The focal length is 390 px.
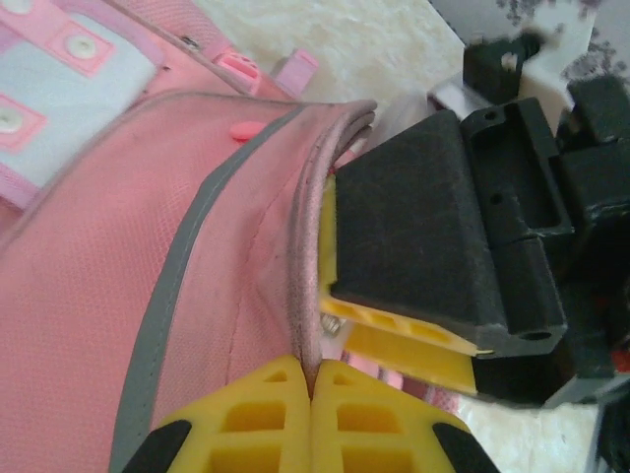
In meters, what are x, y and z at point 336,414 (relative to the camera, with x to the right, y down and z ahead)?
(0.005, 0.031, 0.068)

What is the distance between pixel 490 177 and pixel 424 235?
2.8 centimetres

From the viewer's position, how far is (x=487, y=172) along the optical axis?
0.332ft

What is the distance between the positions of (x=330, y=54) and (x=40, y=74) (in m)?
0.284

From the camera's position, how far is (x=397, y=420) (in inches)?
2.64

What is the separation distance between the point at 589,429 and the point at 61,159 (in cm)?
49.4

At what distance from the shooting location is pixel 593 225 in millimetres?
82

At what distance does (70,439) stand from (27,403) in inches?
0.84

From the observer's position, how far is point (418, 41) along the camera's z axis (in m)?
0.502

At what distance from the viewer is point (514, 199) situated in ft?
0.292

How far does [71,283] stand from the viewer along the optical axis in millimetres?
168

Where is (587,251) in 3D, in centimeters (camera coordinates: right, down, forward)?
(6.6, 0.3, 9.0)

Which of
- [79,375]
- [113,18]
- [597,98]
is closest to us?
[597,98]

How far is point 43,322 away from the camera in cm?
15.9

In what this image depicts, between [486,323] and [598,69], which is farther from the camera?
[598,69]

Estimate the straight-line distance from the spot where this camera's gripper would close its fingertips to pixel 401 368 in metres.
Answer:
0.071

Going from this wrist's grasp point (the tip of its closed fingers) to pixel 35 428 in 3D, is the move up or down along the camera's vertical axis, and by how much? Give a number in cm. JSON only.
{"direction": "down", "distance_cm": 3.6}

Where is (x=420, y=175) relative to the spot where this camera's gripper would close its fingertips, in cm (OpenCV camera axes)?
(2.7, -5.0, 0.4)

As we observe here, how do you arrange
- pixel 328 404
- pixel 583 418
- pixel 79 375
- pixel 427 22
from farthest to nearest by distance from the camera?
pixel 427 22, pixel 583 418, pixel 79 375, pixel 328 404

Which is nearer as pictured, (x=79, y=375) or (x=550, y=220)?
(x=550, y=220)

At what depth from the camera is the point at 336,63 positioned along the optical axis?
0.406m

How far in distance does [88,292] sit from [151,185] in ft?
0.201

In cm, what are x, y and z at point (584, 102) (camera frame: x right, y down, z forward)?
(6.9, -3.4, 9.6)

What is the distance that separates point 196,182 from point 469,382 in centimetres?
16.0

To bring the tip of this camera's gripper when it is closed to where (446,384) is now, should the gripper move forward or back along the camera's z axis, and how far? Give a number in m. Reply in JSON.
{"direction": "forward", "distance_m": 0.052}

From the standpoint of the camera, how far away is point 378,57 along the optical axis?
1.464 ft

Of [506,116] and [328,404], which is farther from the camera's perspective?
[506,116]
